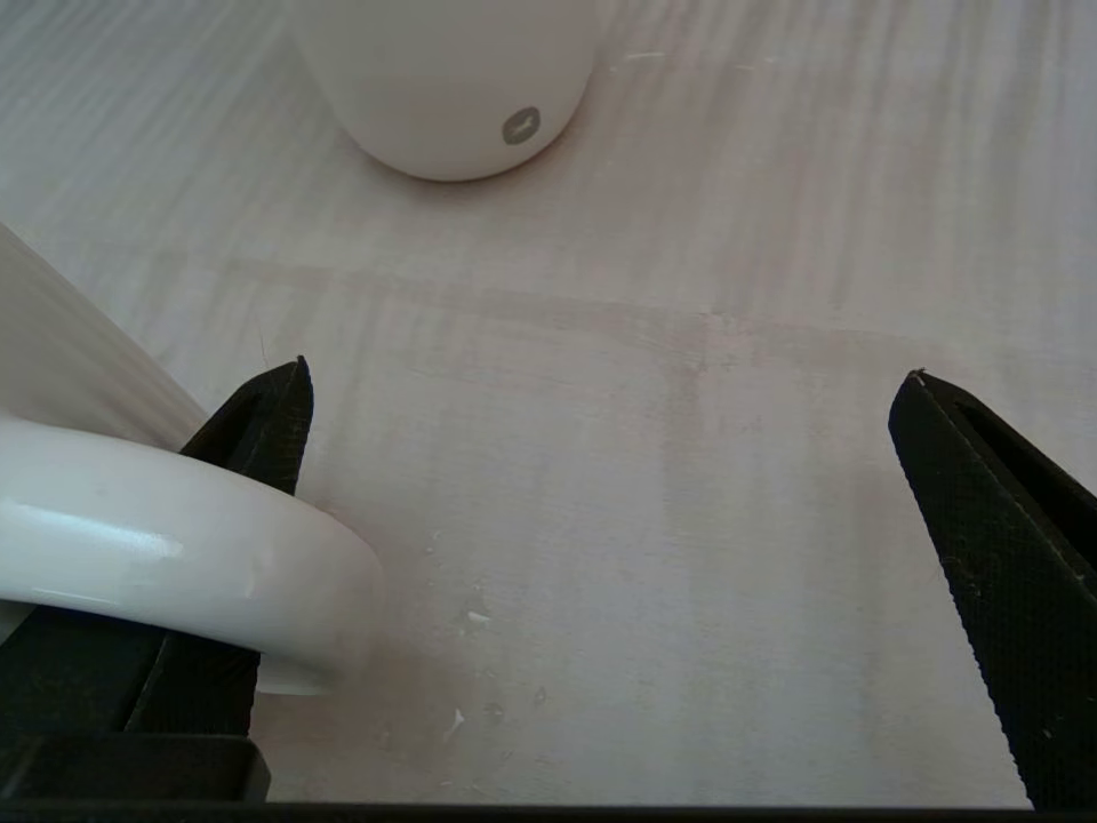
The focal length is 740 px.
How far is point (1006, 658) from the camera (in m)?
0.086
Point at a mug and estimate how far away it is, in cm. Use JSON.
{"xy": [448, 76], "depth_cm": 15.4}
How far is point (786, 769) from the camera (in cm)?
12.5
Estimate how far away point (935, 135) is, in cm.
18.4
